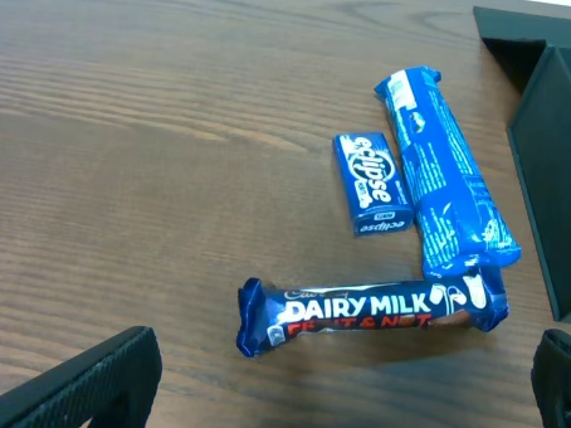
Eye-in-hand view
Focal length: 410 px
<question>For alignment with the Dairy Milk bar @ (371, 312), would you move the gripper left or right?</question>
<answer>right</answer>
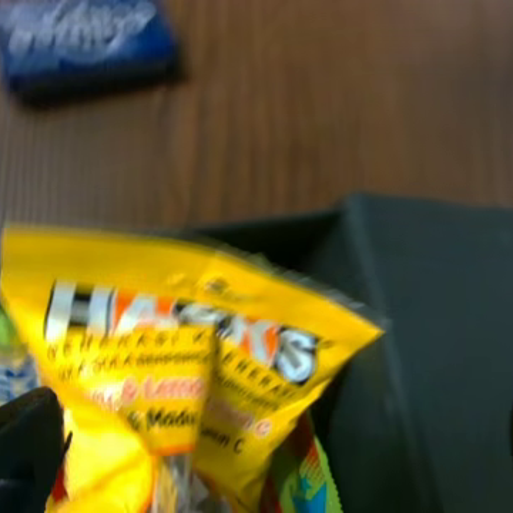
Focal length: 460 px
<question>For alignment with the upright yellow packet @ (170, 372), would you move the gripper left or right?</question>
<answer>left</answer>
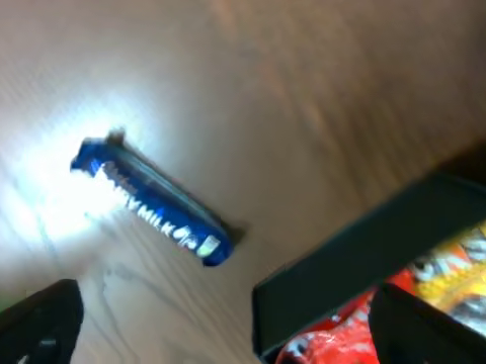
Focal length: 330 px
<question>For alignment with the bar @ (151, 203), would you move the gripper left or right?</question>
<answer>left</answer>
